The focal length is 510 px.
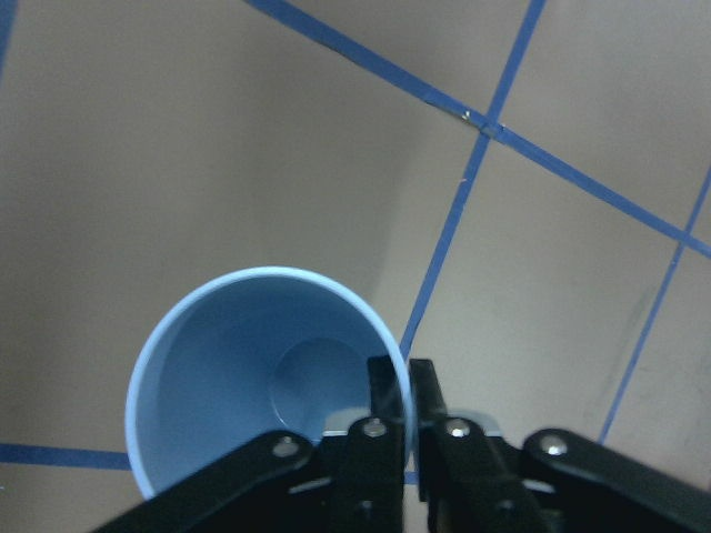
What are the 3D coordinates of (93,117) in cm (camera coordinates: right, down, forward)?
(-12.3, -6.8, 23.6)

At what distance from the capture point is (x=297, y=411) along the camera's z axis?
0.774 ft

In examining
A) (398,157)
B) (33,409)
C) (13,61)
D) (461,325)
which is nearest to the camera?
(13,61)

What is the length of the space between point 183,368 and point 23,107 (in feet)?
0.483

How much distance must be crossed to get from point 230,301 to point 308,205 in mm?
115

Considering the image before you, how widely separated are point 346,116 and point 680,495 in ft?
0.772

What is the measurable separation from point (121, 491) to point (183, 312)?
155 mm

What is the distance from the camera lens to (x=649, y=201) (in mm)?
375

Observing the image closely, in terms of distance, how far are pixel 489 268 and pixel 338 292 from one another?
192 mm

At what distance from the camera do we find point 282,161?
0.270 metres

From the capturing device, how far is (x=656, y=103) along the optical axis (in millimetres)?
362

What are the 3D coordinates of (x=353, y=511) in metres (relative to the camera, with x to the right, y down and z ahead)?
(-0.001, 0.039, 0.082)

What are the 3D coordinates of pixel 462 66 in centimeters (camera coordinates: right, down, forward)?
(6.0, -11.8, 30.3)

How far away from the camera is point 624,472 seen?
9.5cm

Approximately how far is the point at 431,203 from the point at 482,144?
0.050 metres

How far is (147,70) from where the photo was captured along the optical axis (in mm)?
242

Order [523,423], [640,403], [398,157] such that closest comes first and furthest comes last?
1. [398,157]
2. [523,423]
3. [640,403]

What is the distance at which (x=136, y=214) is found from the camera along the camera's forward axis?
0.814ft

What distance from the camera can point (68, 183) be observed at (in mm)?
236

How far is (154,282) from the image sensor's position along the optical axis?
0.255m

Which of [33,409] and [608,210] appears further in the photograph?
[608,210]

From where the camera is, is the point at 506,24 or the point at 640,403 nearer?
the point at 506,24

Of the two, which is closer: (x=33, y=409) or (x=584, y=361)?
(x=33, y=409)
